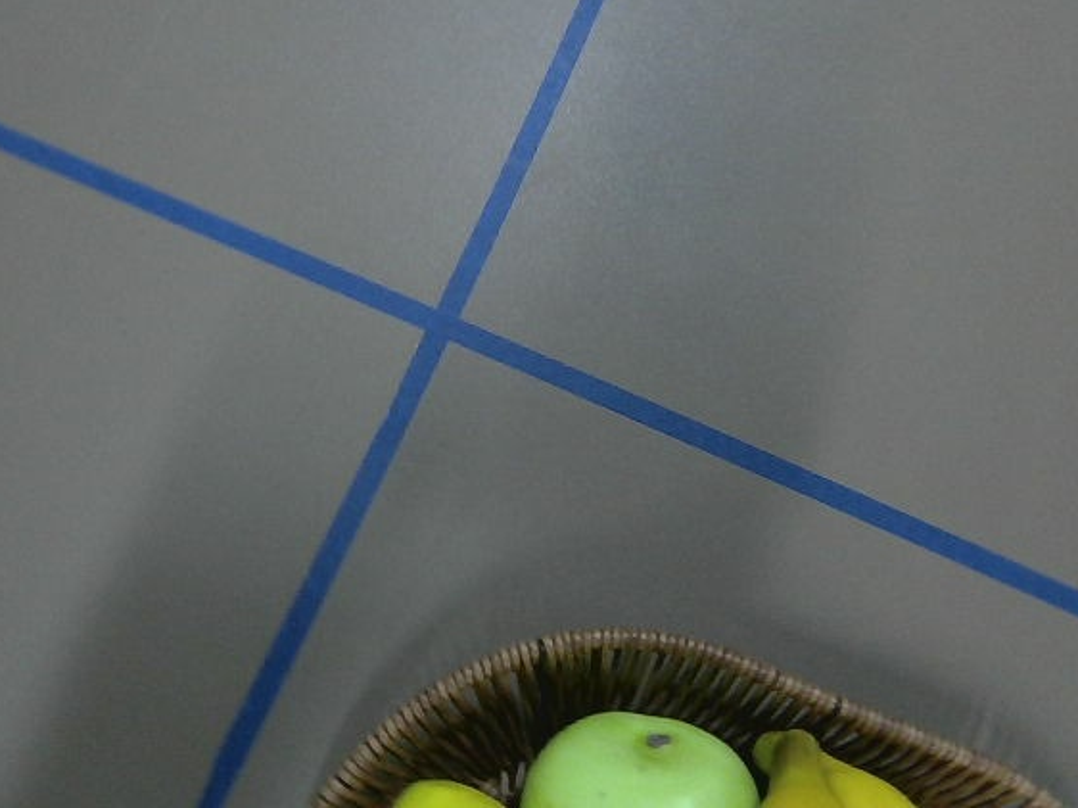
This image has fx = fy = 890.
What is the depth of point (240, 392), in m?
0.34
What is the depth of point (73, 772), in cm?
30.8
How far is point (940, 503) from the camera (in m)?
0.36
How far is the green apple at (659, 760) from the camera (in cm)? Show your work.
Actual size ~ 6.2 cm
Edges: (538, 760), (739, 760)
Size in pixels = 739 - 538 = 201 px
Distance = focal length * actual size / size in pixels = 890 * 6.2 / 201 = 27.5 cm
